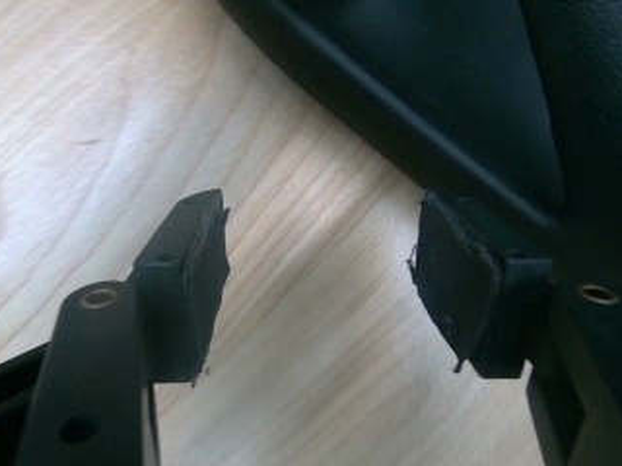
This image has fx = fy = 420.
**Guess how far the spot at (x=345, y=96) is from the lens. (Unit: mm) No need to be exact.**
118mm.

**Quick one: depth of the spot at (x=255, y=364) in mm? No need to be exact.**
124mm.

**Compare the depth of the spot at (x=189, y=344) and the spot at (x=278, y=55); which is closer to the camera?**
The spot at (x=189, y=344).

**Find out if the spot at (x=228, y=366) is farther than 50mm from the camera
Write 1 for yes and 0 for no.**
1

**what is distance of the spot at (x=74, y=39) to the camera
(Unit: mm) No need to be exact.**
124mm.

